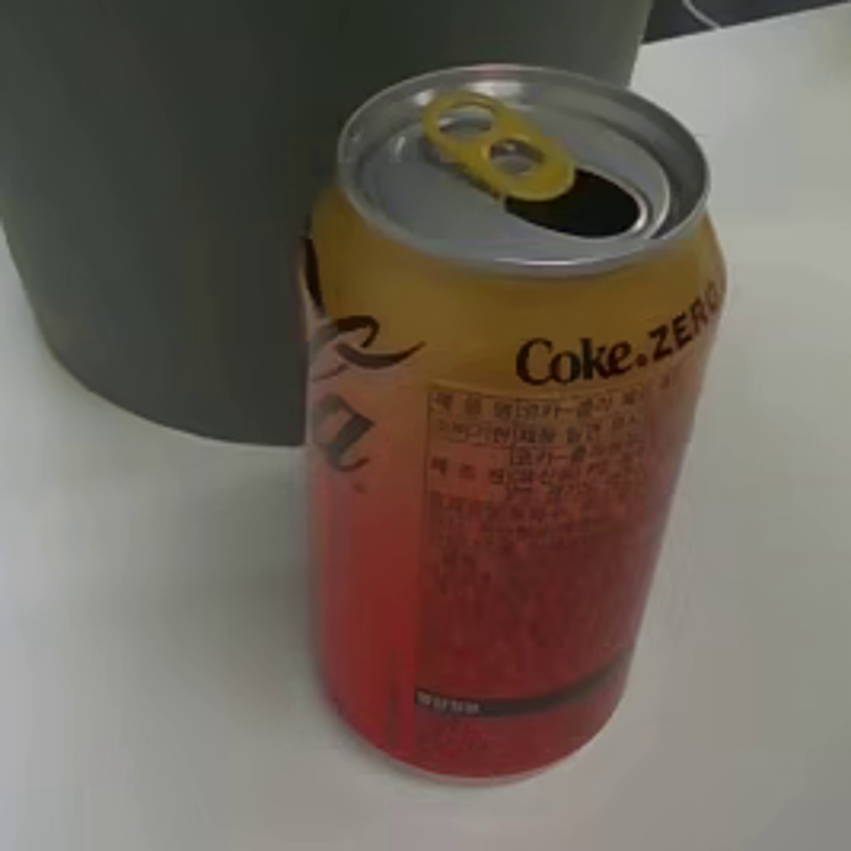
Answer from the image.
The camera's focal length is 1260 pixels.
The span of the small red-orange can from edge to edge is six centimetres.
